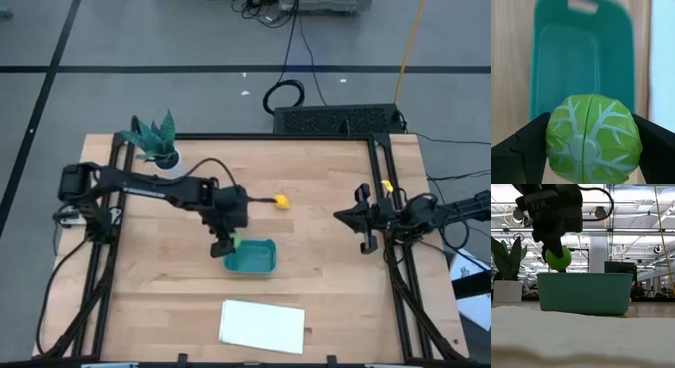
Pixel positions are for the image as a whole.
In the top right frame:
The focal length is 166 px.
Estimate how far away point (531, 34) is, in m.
0.189
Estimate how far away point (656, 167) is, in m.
0.078
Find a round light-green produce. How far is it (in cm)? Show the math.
Position in the image: (593, 139)
Edge pixels: (545, 139), (640, 139)
Size in the image = 640 - 545 = 95 px
True size ≈ 4.6 cm
Distance from the camera = focal length · true size / size in the image = 166 · 4.6 / 95 = 8.0 cm
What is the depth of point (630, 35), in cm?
17.3
